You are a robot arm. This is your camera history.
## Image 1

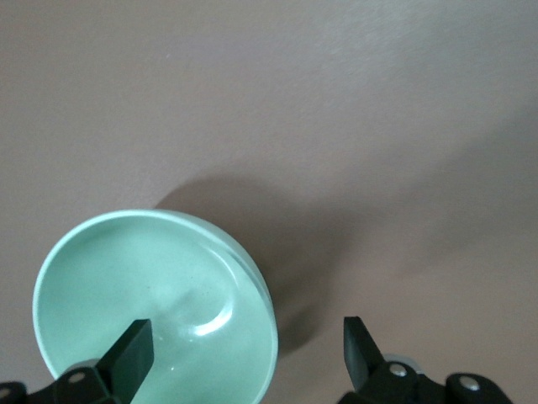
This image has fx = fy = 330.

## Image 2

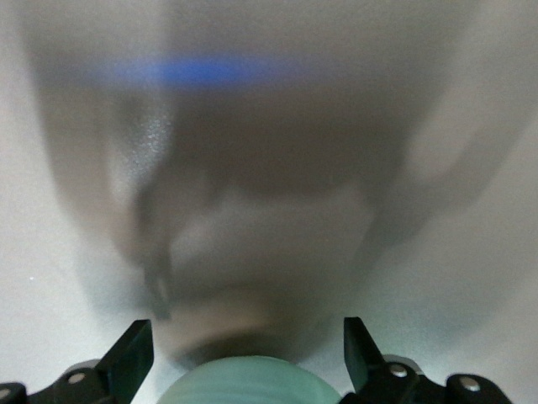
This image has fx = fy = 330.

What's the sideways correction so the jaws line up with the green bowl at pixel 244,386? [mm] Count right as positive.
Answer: -1
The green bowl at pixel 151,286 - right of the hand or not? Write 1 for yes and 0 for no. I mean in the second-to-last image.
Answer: 0
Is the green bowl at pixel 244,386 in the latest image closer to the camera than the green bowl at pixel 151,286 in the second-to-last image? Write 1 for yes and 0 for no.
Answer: 1
